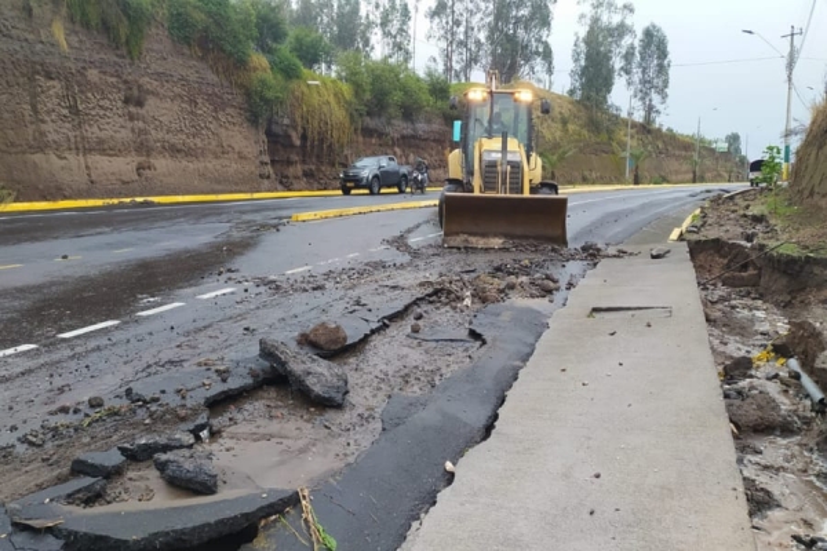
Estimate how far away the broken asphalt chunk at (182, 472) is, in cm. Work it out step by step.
Edges: (153, 460), (218, 479)
Actual span ≈ 32.4 cm
Span in pixels = √((218 − 153)² + (479 − 460)²) = 68 px
Focal length ≈ 710 px
Depth = focal length × actual span ÷ span in pixels = 710 × 32.4 ÷ 68 = 338.3 cm
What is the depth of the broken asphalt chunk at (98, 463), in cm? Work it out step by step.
Edges: (70, 470), (126, 460)
Actual span ≈ 27.9 cm
Span in pixels = √((126 − 70)² + (470 − 460)²) = 57 px
Depth = focal length × actual span ÷ span in pixels = 710 × 27.9 ÷ 57 = 347.5 cm
